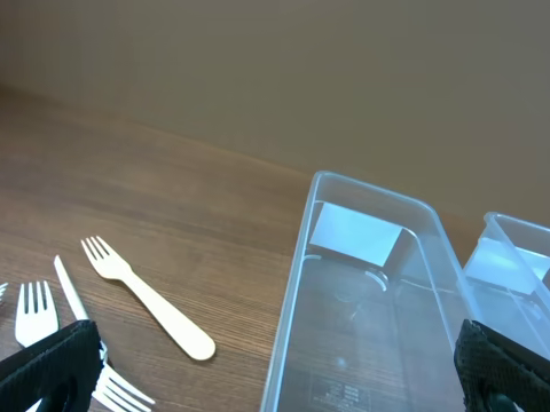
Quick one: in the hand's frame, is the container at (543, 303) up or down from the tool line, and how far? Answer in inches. The TCP, moving up or down in the gripper's own frame to center on the container at (543, 303), needs to go 6.0 in down.
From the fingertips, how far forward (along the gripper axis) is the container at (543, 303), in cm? That'd be 18.9 cm.
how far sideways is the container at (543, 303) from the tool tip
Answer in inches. Maybe 9.3 in to the right.
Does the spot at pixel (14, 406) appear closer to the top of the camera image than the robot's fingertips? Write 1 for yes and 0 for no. 0.
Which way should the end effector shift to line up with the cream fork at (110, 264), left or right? My answer: left.
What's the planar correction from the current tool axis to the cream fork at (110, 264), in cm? Move 15.2 cm to the left and 12.1 cm down.
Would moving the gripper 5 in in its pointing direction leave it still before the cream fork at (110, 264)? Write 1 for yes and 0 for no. 1
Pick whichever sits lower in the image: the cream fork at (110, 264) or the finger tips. In the image, the finger tips appear lower than the cream fork at (110, 264).
